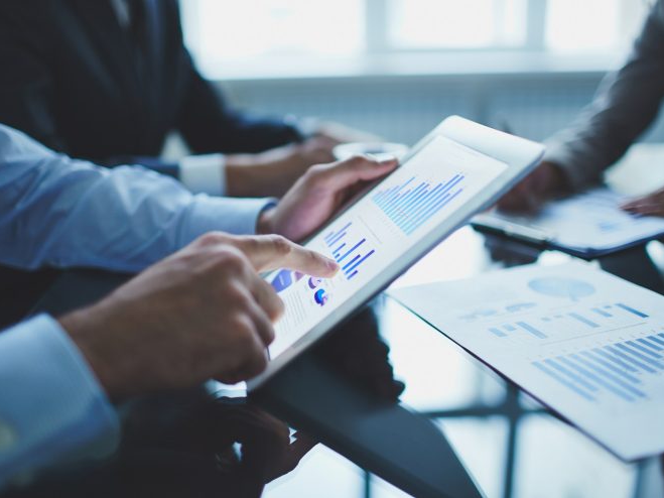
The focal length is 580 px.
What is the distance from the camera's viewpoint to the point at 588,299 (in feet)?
1.81

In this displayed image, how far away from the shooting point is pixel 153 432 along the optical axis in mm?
380

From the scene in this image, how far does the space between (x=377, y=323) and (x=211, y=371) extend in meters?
0.21

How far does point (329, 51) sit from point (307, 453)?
2582 millimetres

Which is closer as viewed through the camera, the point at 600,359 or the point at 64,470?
the point at 64,470

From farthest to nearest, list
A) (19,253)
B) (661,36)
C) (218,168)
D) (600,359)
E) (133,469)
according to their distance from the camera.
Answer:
1. (661,36)
2. (218,168)
3. (19,253)
4. (600,359)
5. (133,469)

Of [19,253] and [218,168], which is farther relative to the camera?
[218,168]

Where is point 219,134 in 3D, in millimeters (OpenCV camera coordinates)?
(-293, -297, 1514)

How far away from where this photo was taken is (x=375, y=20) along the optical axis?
267 cm

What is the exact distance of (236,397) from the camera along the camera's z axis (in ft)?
1.39

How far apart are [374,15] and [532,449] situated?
2598mm

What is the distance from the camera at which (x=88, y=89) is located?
1.14 m

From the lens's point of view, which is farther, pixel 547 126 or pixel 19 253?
pixel 547 126

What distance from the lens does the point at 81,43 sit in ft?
3.65

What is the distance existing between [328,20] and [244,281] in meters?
2.53

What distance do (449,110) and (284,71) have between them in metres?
0.74

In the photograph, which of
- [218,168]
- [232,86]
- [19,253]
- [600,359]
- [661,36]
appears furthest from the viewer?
[232,86]

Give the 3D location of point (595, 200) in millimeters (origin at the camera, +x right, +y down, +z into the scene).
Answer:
(423, -78, 934)

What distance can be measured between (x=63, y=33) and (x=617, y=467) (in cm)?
112

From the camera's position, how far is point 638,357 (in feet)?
1.44

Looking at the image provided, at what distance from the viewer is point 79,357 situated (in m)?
0.34

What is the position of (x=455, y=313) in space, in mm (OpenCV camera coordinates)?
(115, 60, 542)

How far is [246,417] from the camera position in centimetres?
40
